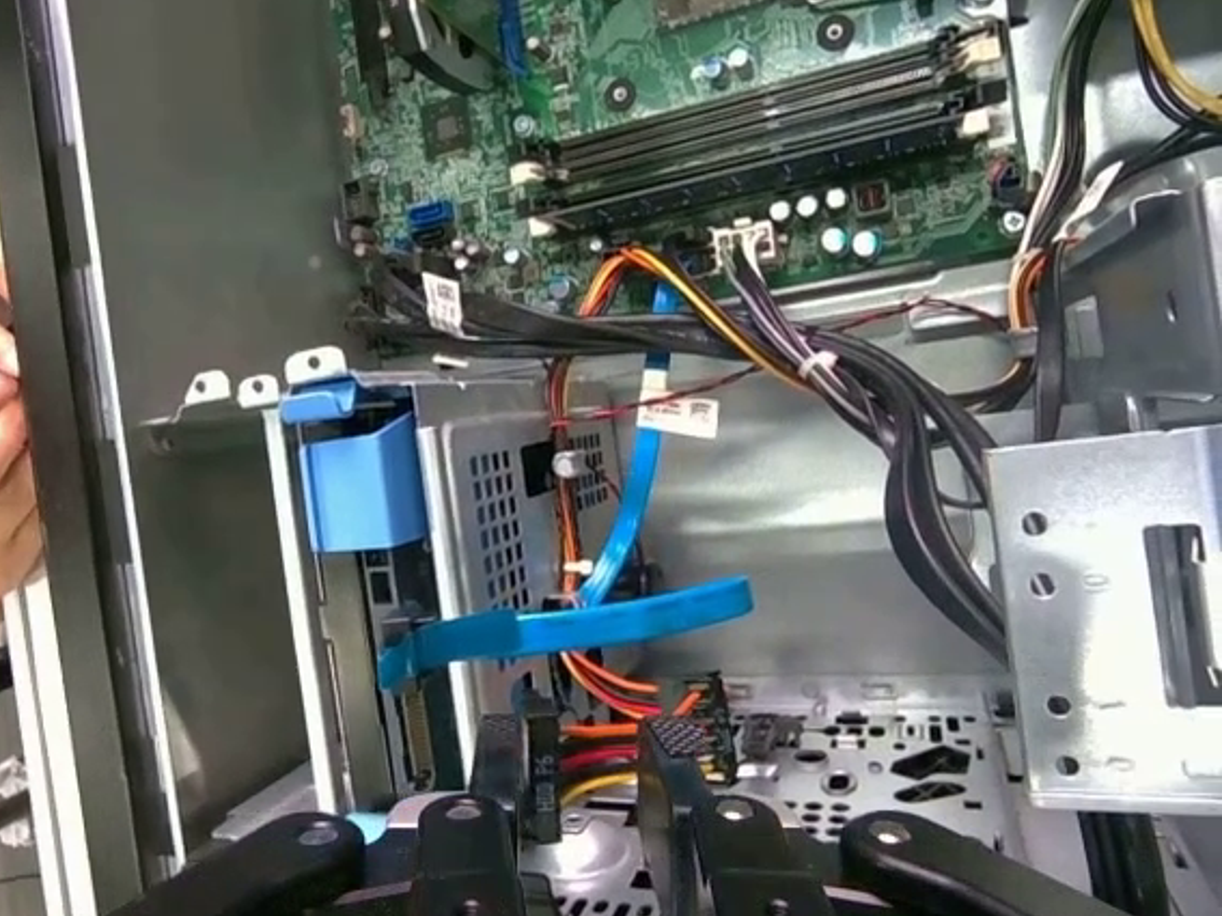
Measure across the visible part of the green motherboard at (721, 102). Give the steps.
True span ≈ 24.8 cm
Endpoints: (345, 102), (1009, 102)
Span in pixels = 1009 − 345 = 664 px
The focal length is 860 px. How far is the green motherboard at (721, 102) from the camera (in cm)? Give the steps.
Distance from the camera = focal length × true span ÷ span in pixels = 860 × 24.8 ÷ 664 = 32.1 cm
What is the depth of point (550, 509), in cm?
26.6
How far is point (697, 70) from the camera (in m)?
0.302
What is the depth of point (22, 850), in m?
1.712
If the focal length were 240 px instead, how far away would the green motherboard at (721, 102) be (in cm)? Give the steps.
Distance from the camera = focal length × true span ÷ span in pixels = 240 × 24.8 ÷ 664 = 9.0 cm
